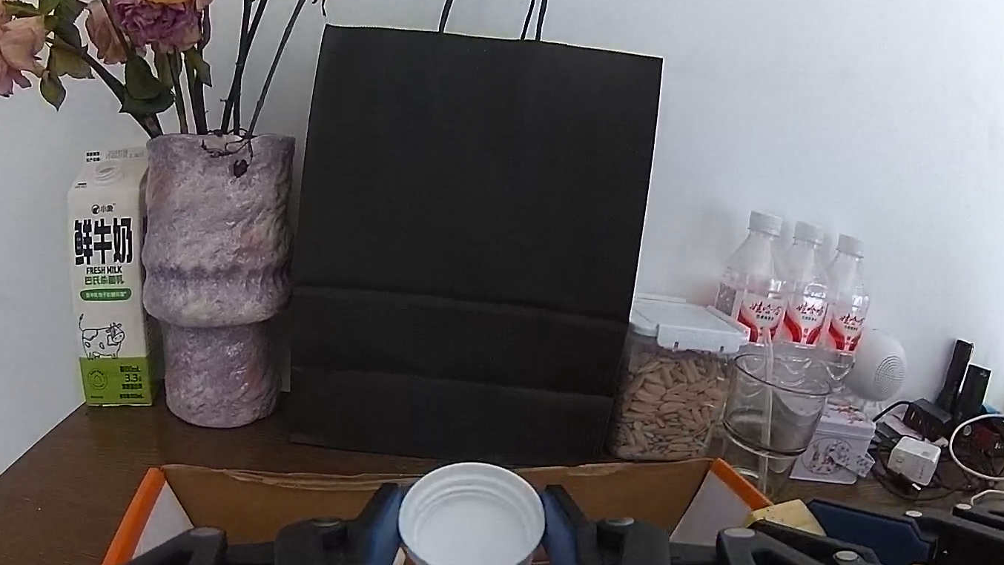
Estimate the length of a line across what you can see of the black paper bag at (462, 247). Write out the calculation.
Physical span ~ 25.3 cm
Edges: (296, 229), (637, 267)
Span in pixels = sqrt((637 - 296)**2 + (267 - 229)**2) = 343 px
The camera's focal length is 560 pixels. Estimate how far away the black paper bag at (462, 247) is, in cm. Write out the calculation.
Distance from the camera = focal length * physical span / span in pixels = 560 * 25.3 / 343 = 41.3 cm
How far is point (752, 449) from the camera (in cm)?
40.1
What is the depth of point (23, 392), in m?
0.534
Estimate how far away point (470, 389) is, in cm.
42.8
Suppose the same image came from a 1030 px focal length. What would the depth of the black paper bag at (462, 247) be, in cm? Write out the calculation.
Distance from the camera = focal length * physical span / span in pixels = 1030 * 25.3 / 343 = 76.0 cm
